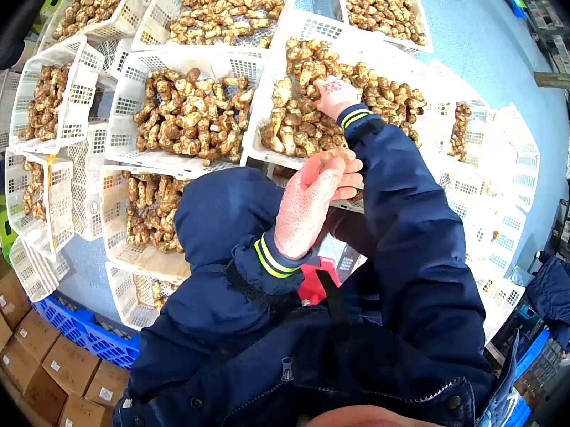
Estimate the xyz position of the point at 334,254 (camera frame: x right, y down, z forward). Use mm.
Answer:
(199, 164, 851)

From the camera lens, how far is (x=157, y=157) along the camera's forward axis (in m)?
0.569

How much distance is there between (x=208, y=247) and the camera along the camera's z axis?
0.897ft

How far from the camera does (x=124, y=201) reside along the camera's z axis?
0.672 meters

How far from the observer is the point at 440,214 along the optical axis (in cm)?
23.4

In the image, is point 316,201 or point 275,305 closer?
point 316,201

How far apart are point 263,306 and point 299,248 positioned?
3.40 inches

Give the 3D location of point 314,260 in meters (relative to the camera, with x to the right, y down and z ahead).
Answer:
(0.114, 0.183, 0.830)

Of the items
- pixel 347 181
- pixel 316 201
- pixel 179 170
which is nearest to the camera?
pixel 316 201

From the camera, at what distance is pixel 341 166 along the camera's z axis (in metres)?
0.229

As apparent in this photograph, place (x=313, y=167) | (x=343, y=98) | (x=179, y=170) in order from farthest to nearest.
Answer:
(x=179, y=170)
(x=343, y=98)
(x=313, y=167)

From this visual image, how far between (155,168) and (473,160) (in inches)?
49.24

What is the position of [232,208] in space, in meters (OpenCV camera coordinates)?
(-0.066, -0.007, 0.273)

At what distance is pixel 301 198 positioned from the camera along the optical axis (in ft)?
0.757

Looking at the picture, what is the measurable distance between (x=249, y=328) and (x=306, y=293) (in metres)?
0.398

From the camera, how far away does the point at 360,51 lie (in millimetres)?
401

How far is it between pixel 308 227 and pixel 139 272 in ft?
2.219

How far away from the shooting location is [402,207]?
0.860 feet

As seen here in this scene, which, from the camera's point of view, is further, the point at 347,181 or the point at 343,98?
the point at 343,98

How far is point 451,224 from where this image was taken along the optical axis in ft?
0.727

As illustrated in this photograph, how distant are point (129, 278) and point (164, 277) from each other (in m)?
0.300

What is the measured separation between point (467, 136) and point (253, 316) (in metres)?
1.190
